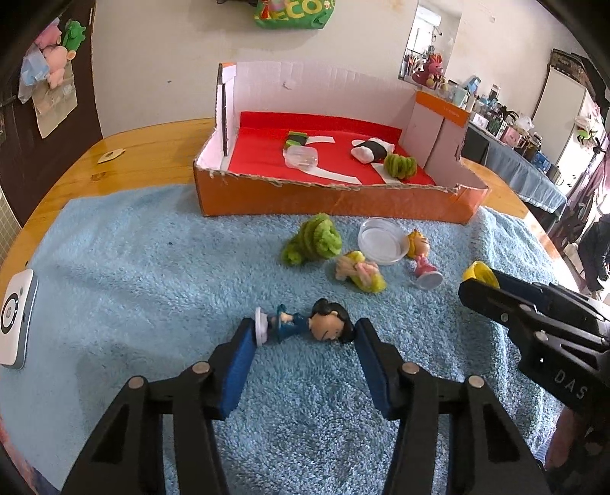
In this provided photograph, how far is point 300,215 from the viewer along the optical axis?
0.607 ft

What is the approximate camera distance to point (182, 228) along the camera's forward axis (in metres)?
0.164

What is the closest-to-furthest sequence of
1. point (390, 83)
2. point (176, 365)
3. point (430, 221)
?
point (176, 365)
point (430, 221)
point (390, 83)

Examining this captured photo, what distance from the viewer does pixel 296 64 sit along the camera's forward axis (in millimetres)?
231

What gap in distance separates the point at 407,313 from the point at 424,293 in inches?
0.98

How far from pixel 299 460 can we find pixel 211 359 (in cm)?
6.7

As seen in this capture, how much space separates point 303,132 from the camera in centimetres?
28.3

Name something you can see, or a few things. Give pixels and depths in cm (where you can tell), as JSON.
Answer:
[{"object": "pink-yellow toy", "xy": [360, 270], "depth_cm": 14.2}, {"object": "blond figurine", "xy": [419, 253], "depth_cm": 16.5}, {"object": "light blue towel", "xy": [134, 267], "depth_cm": 13.5}, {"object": "green pompom", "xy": [315, 242], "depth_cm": 13.7}, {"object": "orange cardboard box", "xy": [336, 200], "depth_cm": 17.0}, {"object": "clear dish", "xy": [381, 240]}]

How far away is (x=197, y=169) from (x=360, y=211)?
131 millimetres

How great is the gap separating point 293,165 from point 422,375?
0.217m

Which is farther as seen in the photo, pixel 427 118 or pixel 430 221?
pixel 427 118

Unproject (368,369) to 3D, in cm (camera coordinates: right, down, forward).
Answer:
(2.7, 4.5, 9.0)

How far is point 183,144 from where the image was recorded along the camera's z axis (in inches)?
10.70

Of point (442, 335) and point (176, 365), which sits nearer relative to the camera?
point (176, 365)

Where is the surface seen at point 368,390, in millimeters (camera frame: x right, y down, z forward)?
(34, 68, 110)

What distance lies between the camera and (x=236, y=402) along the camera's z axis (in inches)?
2.95

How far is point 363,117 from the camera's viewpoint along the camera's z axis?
0.301m

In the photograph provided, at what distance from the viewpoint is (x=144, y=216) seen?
166 millimetres
